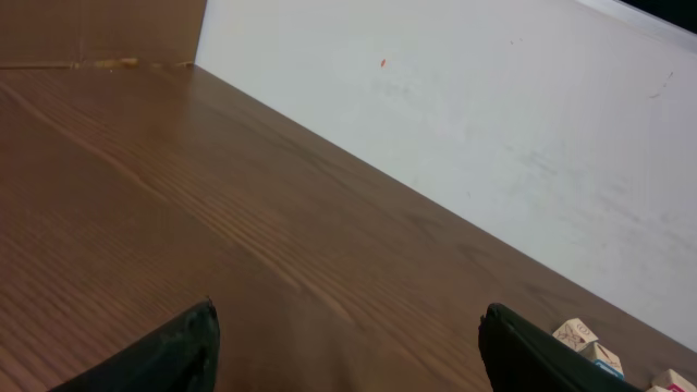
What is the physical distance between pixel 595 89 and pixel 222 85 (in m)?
0.627

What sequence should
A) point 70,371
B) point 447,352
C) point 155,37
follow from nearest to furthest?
point 70,371, point 447,352, point 155,37

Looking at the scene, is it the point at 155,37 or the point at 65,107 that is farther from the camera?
the point at 155,37

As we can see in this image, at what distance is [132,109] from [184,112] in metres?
0.072

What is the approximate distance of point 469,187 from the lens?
60.5 centimetres

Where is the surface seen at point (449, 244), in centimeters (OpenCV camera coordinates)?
(14.6, 7.0, 52.4)

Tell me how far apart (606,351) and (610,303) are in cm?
23.0

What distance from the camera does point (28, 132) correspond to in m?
0.363

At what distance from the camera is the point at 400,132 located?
0.612m

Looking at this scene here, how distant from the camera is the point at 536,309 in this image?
469 mm

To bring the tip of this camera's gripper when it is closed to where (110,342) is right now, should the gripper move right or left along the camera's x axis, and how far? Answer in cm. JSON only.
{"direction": "left", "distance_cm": 15.7}

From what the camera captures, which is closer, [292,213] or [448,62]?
[292,213]

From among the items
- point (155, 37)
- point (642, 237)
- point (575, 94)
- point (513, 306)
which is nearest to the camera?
point (513, 306)

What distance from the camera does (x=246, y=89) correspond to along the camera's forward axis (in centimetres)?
68.7

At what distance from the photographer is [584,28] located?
0.478 meters

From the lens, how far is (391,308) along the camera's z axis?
363 mm

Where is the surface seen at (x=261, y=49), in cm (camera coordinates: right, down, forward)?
(-16.3, -27.1, 64.7)

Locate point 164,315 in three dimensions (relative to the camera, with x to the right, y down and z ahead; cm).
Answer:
(-13.8, 8.8, 26.1)

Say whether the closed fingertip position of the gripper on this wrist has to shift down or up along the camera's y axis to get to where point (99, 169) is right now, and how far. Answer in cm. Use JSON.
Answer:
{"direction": "up", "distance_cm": 6.2}

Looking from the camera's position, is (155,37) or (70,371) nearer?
(70,371)

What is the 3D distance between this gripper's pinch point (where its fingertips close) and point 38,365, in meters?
0.223

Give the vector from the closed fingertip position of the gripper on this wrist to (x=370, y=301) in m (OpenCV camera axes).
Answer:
(0.022, 0.072, 0.265)

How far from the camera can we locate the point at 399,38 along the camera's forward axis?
0.562 m

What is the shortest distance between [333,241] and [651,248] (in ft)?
1.651

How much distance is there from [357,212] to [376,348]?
212 mm

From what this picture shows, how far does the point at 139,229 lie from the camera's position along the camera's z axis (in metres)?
0.317

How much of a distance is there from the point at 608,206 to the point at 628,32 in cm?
24.8
